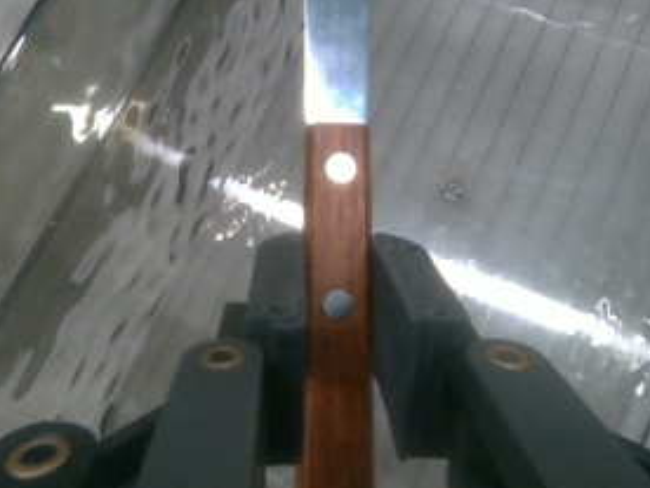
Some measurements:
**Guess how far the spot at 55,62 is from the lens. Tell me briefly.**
The depth is 12.6 cm.

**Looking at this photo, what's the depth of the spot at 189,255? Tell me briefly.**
It's 17.9 cm away.

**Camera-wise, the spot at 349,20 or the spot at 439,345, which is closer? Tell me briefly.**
That's the spot at 439,345.

